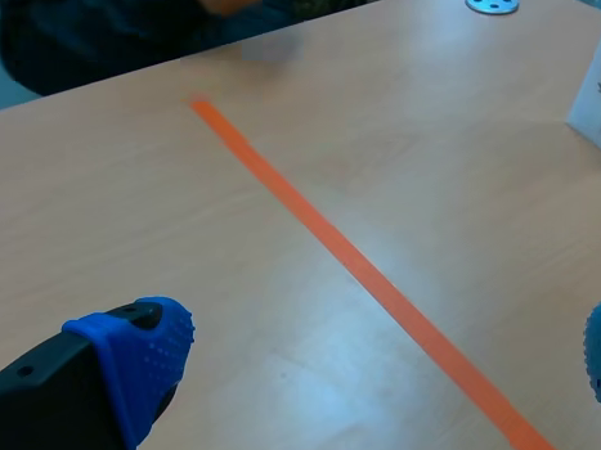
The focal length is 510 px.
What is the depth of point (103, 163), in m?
0.473
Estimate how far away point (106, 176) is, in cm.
46.1
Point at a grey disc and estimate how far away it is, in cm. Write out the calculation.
Pixel: (489, 3)
Opposite edges: (466, 2), (517, 2)
Apparent size = 517 - 466 = 51 px
True size ≈ 7.7 cm
Depth = focal length · true size / apparent size = 510 · 7.7 / 51 = 77.0 cm
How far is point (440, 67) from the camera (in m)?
0.610
